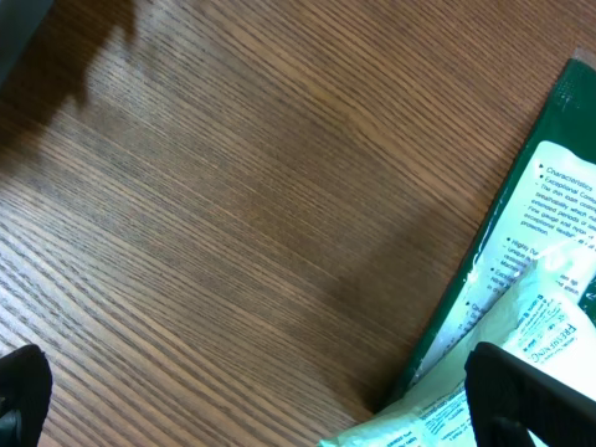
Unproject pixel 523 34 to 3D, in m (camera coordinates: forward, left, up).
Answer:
(0.190, -0.101, 0.085)

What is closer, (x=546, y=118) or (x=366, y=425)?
(x=366, y=425)

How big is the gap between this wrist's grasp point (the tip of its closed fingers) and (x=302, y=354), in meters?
0.103

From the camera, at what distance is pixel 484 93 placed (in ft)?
0.625

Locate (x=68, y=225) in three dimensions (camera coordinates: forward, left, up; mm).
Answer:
(175, 105, -1)

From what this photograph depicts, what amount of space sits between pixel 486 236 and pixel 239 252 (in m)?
0.113

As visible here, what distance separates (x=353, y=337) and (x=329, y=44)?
135 mm

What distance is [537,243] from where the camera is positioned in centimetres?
18.8

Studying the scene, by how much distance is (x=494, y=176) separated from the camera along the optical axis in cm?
19.5

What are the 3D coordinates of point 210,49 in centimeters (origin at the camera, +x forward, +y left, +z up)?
(17.4, 3.9, 7.7)

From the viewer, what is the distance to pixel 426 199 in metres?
0.192

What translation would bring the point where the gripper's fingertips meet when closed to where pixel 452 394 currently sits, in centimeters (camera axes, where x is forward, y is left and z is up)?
(6.1, -6.7, -3.0)

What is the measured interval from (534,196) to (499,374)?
0.131 metres

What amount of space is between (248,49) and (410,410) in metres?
0.164

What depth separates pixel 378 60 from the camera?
7.22 inches

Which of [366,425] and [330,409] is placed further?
[330,409]

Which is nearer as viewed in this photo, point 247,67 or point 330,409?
point 247,67

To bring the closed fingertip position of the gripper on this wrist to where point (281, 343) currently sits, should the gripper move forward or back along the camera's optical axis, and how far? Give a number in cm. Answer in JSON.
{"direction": "forward", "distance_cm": 9.7}

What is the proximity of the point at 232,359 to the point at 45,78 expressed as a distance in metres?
0.153

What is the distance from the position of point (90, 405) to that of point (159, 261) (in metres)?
0.079

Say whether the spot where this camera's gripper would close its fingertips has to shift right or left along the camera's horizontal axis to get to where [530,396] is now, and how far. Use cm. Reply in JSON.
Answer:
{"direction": "right", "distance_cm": 5.0}

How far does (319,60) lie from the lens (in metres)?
0.180

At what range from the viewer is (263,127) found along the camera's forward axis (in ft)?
0.592

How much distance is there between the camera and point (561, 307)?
0.161 m

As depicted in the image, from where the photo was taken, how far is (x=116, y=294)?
18.0cm
